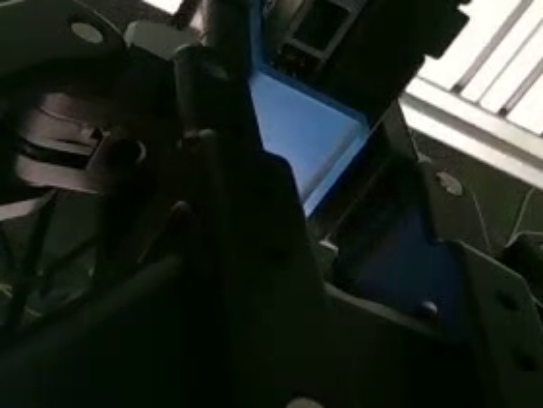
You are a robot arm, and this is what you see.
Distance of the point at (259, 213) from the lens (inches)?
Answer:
Approximately 3.4 in.
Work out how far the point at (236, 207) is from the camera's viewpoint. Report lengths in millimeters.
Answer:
Approximately 85 mm.
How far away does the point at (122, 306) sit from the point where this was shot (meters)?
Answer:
Approximately 0.078 m.
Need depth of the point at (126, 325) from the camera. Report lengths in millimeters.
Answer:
Approximately 76 mm.
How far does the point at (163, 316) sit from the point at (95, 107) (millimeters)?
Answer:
Approximately 36 mm.
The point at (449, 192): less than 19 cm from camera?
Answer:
Yes.
